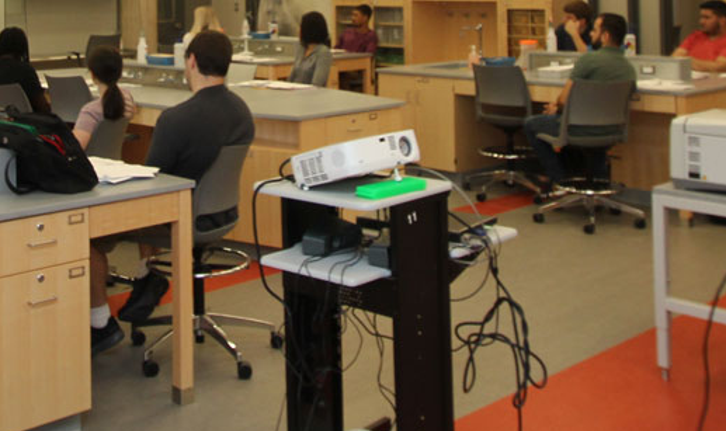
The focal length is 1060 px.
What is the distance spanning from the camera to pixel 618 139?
673 cm

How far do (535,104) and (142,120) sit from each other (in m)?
2.89

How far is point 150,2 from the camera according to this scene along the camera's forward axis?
41.8 feet

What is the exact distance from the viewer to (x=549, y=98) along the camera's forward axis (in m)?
7.60

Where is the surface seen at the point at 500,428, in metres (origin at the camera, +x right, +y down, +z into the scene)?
(0.48, 0.75, 3.82)

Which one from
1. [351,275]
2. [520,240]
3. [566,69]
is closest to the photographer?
[351,275]

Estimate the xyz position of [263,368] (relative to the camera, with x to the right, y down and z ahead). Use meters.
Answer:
(-0.41, 0.62, 4.40)

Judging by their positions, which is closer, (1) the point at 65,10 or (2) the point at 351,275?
(2) the point at 351,275

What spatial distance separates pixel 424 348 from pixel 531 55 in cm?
549

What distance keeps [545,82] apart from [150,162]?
3.90 m

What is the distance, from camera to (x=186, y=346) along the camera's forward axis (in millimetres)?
4029

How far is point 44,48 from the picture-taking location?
12.3 metres

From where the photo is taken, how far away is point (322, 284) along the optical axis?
2930 mm

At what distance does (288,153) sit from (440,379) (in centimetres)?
327

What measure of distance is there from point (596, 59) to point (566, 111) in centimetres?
38

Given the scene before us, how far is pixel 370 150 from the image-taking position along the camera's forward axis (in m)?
2.76

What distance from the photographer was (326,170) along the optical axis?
2.77m

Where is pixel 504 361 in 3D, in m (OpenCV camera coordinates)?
(0.59, 0.60, 4.47)

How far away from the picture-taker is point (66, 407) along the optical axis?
368 cm

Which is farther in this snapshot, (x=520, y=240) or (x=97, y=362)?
(x=520, y=240)

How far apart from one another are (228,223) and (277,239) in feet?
5.43

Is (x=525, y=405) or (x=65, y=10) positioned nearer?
(x=525, y=405)

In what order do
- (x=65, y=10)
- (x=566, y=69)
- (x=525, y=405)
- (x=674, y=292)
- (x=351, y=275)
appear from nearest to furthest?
(x=351, y=275)
(x=525, y=405)
(x=674, y=292)
(x=566, y=69)
(x=65, y=10)
